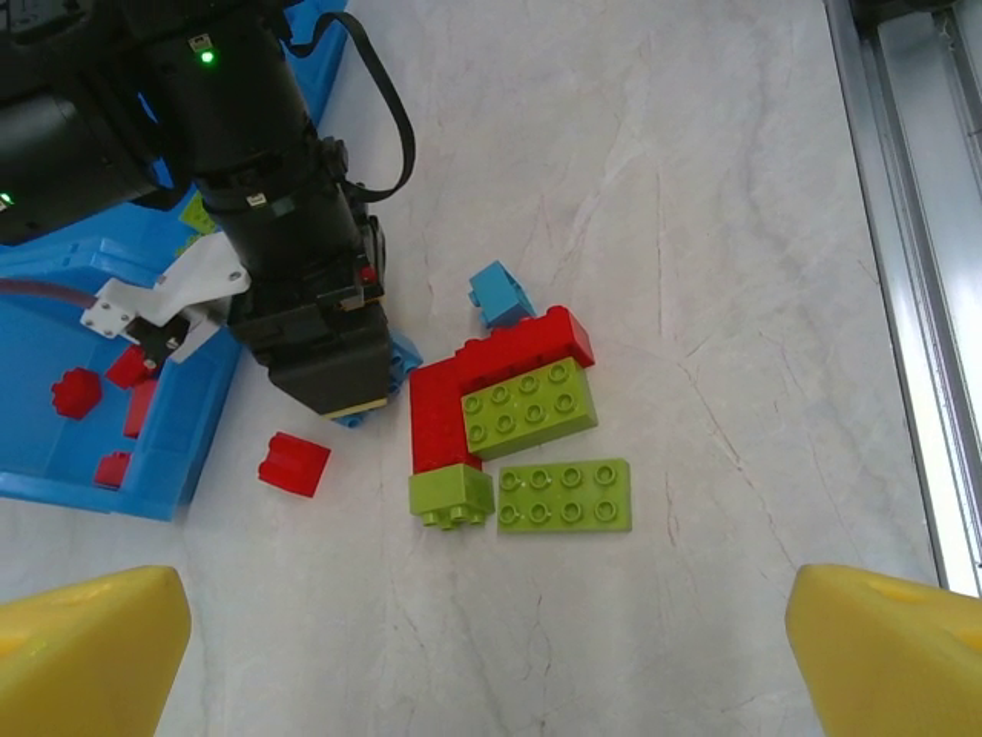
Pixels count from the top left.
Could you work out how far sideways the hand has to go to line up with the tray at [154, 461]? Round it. 21 cm left
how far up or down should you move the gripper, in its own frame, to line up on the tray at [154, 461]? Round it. 14 cm down
